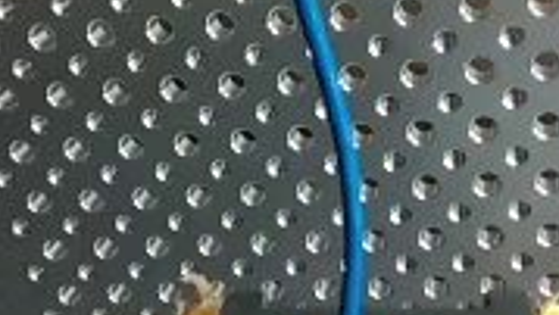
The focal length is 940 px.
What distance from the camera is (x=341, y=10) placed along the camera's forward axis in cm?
29.4

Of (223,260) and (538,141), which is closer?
(538,141)

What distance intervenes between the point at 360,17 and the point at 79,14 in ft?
0.297

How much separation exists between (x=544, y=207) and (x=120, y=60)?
147mm

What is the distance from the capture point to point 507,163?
30.1cm

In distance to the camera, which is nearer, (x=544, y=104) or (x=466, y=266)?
(x=544, y=104)

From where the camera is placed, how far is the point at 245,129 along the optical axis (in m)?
0.315

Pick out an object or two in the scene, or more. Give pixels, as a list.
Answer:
- blue cable [320, 45]

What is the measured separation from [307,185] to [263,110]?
0.031 m

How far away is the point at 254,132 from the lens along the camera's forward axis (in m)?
0.315

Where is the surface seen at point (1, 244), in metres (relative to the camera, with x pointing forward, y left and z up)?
(0.359, 0.103, -0.033)

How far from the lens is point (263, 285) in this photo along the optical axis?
34.3 cm

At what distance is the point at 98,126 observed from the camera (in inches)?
12.97

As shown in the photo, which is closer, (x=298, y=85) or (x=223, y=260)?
(x=298, y=85)

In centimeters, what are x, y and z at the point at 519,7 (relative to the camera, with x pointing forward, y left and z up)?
(27.7, -7.1, 4.5)

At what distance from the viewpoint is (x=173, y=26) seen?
0.998ft

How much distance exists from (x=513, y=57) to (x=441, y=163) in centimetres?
4.3

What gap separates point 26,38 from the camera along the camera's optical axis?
1.042 ft
